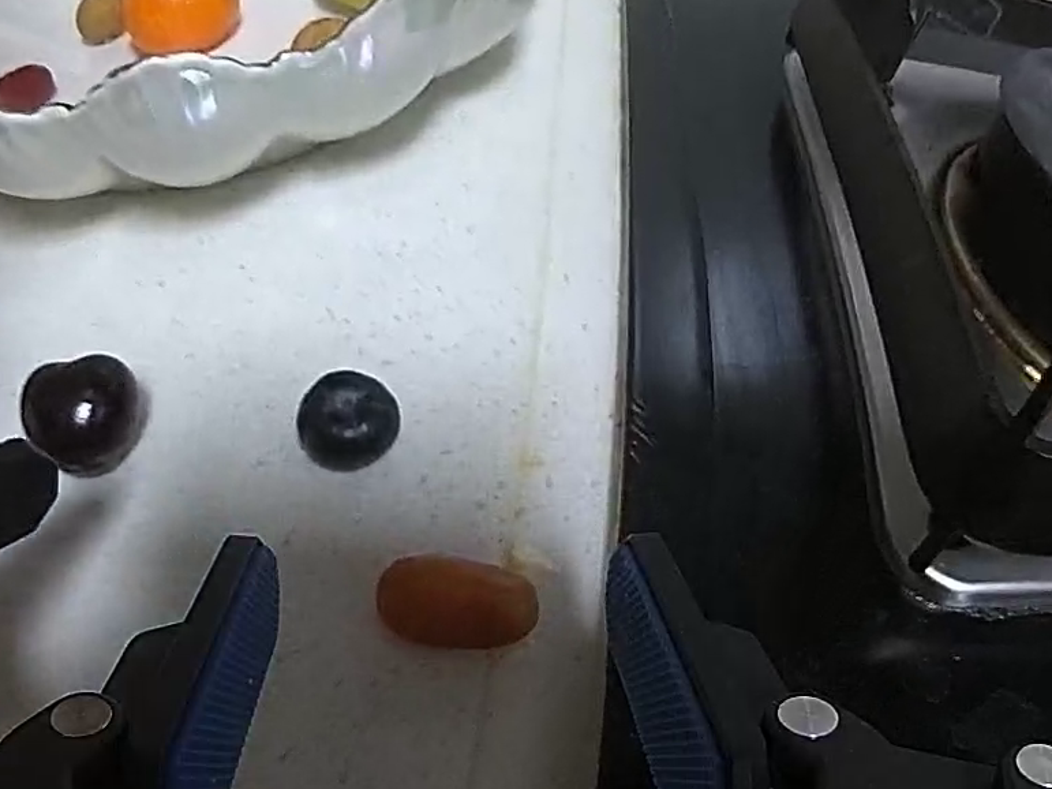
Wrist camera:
1. To centre the dark blue round fruit at pixel column 348, row 421 by trimming the frame, which side should I trim, right or left?
Right.
2. Reading the image from its top edge downward, does the dark blue round fruit at pixel column 348, row 421 come before the small orange-red fruit at pixel column 459, row 602?
Yes.
